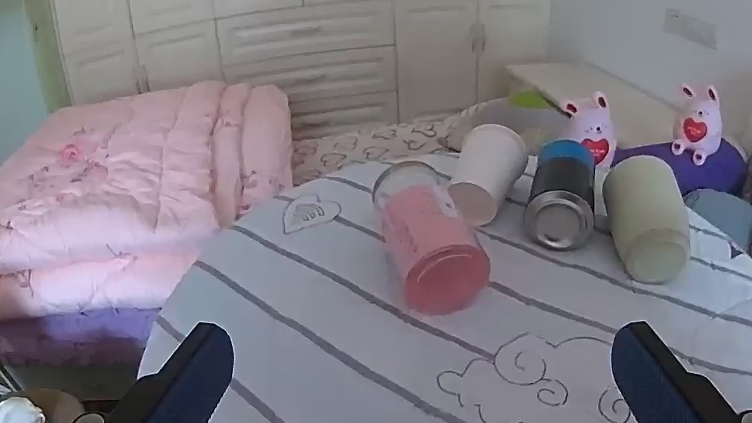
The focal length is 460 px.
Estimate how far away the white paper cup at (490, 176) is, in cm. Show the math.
Physical span ≈ 5.8 cm
Edges: (460, 157), (509, 189)
Span in the image = √((509 - 460)² + (189 - 157)²) = 59 px
Distance = focal length × physical span / span in the image = 460 × 5.8 / 59 = 45.2 cm
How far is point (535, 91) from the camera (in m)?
1.592
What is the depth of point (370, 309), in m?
0.345
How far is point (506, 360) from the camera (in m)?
0.298
